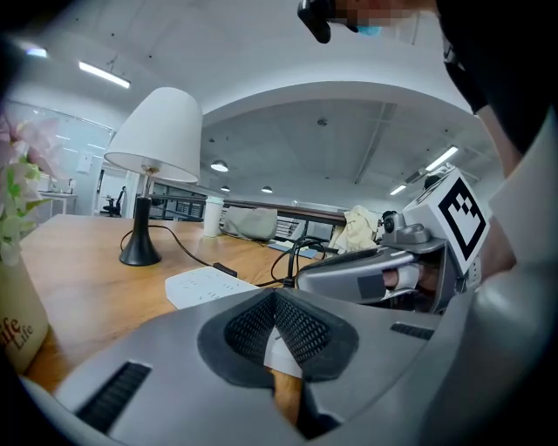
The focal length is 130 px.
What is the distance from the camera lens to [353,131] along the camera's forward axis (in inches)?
96.17

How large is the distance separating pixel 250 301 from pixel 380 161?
493.3cm

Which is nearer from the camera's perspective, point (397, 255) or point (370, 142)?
point (397, 255)

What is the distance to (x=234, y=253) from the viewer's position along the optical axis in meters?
0.418

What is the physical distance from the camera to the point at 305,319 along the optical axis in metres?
0.067

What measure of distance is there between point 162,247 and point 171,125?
1.050 ft

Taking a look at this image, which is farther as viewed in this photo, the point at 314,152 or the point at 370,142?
the point at 314,152

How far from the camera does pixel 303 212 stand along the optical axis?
82.8 centimetres

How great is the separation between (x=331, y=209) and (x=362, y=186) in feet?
5.389

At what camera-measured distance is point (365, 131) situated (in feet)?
7.704

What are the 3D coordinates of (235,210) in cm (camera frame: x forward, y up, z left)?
(78.0, 7.9, 25.0)

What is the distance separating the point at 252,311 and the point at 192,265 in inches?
10.38

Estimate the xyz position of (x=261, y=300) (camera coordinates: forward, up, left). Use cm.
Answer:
(8.4, -5.4, 1.0)

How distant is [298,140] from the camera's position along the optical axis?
324.1 cm

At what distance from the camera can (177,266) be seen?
9.25 inches

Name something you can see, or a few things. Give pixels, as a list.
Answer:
- strip (283, 356)

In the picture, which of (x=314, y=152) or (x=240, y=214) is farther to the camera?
(x=314, y=152)

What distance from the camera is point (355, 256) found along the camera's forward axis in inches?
5.53
